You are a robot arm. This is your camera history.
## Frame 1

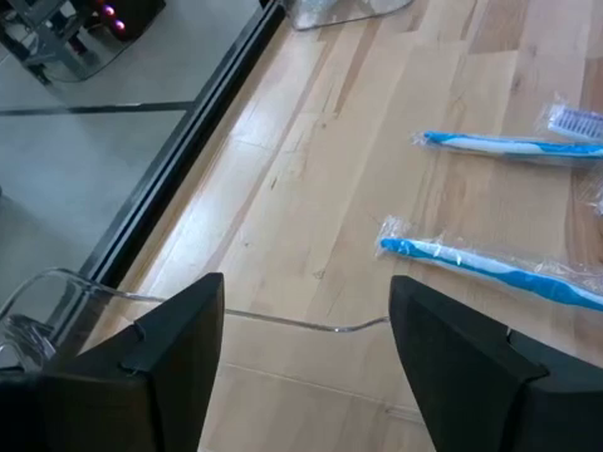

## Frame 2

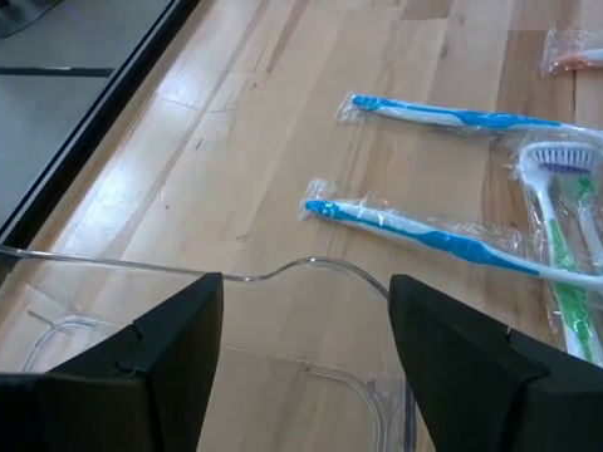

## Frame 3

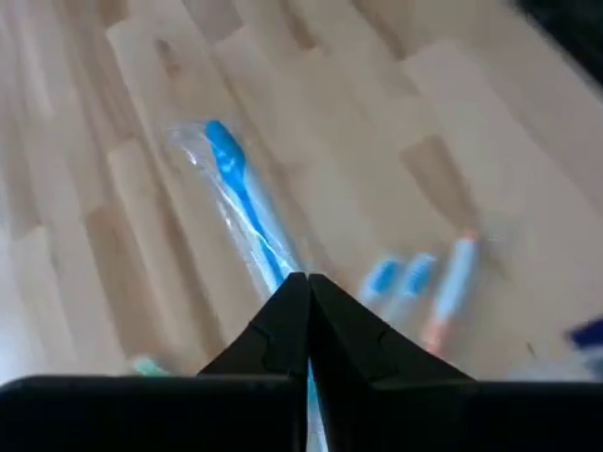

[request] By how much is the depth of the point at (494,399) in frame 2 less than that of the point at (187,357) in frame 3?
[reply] 24.1 cm
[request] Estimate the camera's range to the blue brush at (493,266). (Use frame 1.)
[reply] 23.6 cm
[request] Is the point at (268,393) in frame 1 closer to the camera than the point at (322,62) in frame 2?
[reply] yep
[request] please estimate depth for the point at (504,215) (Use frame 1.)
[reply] 26.4 cm
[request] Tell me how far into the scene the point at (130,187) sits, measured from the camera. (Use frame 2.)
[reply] 31.9 cm
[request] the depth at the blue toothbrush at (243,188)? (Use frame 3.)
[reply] 33.7 cm
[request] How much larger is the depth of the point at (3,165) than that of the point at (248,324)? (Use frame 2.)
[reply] 176.3 cm
